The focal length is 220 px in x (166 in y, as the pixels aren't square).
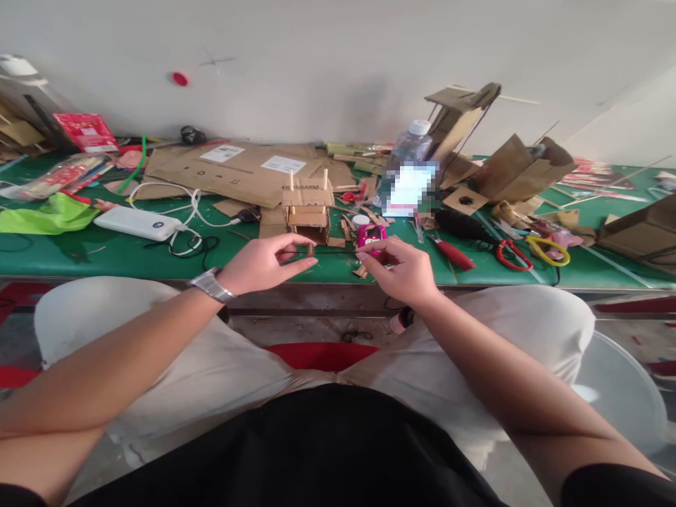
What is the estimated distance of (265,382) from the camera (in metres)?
0.366

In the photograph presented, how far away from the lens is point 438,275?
44.4 centimetres

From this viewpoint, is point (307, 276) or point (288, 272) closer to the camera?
point (288, 272)

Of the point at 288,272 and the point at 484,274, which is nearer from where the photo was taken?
the point at 288,272

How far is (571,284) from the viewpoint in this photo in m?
0.471

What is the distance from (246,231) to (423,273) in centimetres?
37.2

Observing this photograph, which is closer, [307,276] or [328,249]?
[307,276]

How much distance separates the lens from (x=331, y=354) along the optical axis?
583 mm

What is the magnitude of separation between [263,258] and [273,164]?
446 mm

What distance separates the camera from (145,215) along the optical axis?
1.421ft

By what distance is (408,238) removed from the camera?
0.501 meters

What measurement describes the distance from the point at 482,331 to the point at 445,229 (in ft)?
1.014

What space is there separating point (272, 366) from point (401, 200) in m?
0.518

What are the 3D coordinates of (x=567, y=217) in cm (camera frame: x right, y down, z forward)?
(57.7, -11.9, 57.7)

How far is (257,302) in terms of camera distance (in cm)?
109.4

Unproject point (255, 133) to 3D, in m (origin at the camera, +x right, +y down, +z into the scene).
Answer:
(-0.258, -0.493, 0.679)

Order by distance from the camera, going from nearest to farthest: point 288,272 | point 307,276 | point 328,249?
point 288,272, point 307,276, point 328,249

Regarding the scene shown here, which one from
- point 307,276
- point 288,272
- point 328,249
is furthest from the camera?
point 328,249

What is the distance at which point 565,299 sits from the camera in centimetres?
35.3

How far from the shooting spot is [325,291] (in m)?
1.118

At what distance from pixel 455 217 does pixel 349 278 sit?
29.0cm

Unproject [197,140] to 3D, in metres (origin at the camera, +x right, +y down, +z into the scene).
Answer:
(-0.399, -0.424, 0.615)

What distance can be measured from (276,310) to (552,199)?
1.136 metres
